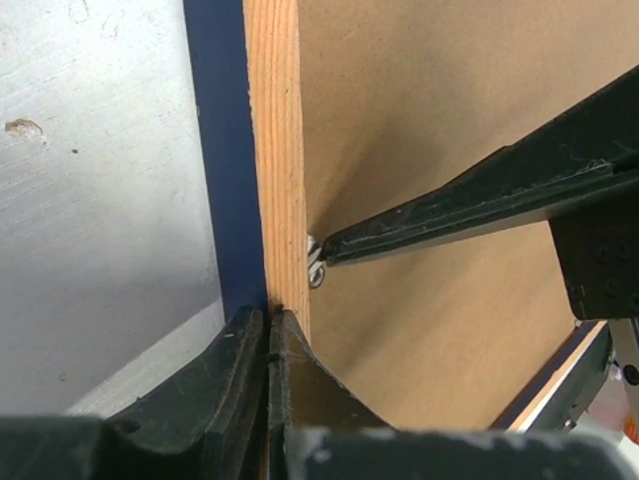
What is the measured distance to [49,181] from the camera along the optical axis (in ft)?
0.36

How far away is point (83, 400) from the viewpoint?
0.13 metres

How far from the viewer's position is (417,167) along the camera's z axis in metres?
0.19

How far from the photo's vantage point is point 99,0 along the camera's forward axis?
0.11m

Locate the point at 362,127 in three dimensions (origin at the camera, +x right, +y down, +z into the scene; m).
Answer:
(0.012, -0.032, 0.166)

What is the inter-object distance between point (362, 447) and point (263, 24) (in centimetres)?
10.2

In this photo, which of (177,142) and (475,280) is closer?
(177,142)

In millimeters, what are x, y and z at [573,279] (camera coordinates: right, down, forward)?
(79, 13, 183)

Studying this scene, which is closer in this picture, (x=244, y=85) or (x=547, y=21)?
(x=244, y=85)

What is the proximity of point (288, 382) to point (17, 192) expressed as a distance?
2.49 inches

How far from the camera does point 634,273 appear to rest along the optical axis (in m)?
0.16

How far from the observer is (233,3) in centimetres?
11.4

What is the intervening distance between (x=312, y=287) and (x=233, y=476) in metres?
0.10

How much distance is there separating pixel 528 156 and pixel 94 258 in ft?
0.34

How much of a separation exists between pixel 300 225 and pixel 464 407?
0.672 ft

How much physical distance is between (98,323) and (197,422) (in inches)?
2.57

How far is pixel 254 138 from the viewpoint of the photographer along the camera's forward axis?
124 mm

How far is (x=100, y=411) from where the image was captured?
13.9 cm

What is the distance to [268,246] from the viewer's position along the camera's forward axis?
13.7 cm

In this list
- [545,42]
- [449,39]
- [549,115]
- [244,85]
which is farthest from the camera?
[549,115]

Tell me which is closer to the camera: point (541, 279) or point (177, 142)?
point (177, 142)

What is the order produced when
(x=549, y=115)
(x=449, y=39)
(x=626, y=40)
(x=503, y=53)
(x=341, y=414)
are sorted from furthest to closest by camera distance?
(x=626, y=40)
(x=549, y=115)
(x=503, y=53)
(x=449, y=39)
(x=341, y=414)

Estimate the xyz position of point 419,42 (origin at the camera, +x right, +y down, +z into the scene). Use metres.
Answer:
(0.029, -0.058, 0.173)
